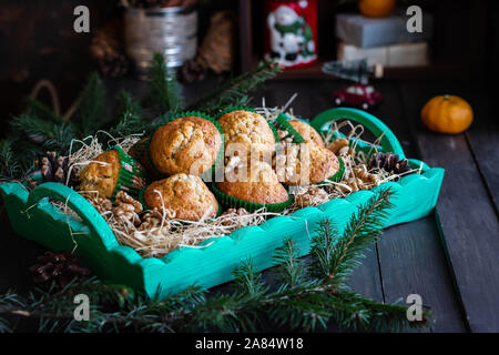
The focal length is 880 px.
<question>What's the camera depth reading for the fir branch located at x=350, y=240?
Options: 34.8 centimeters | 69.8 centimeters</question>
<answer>69.8 centimeters</answer>
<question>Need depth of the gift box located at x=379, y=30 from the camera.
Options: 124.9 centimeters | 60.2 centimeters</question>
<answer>124.9 centimeters</answer>
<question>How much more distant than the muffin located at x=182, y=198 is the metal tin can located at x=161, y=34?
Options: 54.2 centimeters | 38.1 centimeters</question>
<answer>54.2 centimeters</answer>
